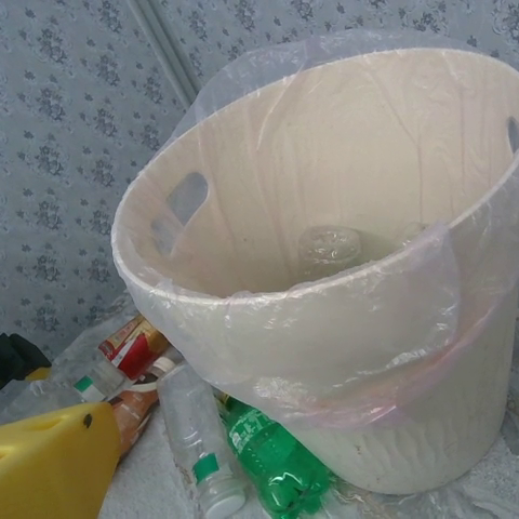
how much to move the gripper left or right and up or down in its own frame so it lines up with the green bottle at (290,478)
2.7 cm left, 25.2 cm down
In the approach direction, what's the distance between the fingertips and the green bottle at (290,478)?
17.8 cm
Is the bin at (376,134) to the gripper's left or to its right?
right
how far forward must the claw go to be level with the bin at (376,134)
32.2 cm
